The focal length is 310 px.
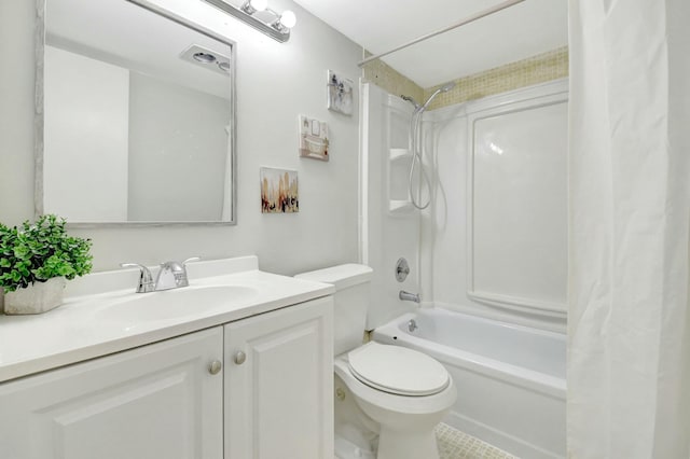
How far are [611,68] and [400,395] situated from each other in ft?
4.11

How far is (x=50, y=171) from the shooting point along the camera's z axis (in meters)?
0.92

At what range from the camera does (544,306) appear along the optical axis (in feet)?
6.79

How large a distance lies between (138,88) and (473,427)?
7.27ft

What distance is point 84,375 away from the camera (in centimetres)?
58

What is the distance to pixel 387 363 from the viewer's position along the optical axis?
144 cm

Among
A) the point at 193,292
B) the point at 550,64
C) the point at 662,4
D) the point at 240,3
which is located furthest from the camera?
the point at 550,64

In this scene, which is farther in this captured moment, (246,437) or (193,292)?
(193,292)

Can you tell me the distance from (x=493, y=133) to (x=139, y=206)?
2.27 metres

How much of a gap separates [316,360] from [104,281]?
73cm

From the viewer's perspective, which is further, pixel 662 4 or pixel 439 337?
pixel 439 337

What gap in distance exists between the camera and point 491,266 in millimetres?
2326

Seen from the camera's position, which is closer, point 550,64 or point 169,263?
point 169,263

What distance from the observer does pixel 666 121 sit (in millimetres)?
713

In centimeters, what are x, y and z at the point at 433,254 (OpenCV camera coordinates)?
(75, 21, 262)

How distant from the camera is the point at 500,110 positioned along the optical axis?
7.34 feet

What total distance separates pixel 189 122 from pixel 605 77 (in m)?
1.36

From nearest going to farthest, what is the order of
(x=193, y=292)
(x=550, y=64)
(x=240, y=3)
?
(x=193, y=292) < (x=240, y=3) < (x=550, y=64)

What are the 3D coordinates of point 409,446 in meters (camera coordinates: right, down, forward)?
(0.27, 0.93, 1.32)

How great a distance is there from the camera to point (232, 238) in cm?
134

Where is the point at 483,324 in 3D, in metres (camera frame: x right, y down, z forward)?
(1.02, 0.70, 2.28)

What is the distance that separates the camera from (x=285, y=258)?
5.10 ft

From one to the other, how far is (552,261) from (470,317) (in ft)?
2.29
